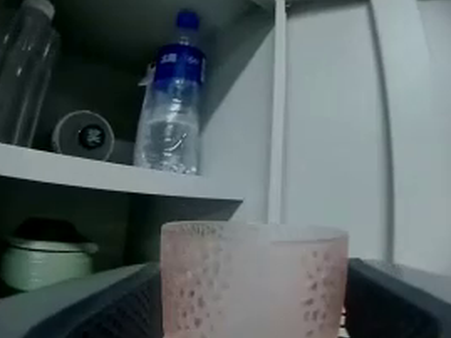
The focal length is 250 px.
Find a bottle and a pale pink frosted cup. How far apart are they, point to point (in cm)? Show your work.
Bottle: at (166, 143), depth ≈ 28.2 cm
Pale pink frosted cup: at (252, 297), depth ≈ 6.0 cm
Offset across the image ≈ 10.1 cm
Depth offset = 28.2 - 6.0 = 22.2 cm
Distance = √(offset across the image² + depth offset²) = √(10.1² + 22.2²) = 24.4 cm
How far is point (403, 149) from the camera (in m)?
0.182
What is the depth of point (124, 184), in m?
0.181
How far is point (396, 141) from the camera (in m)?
0.185
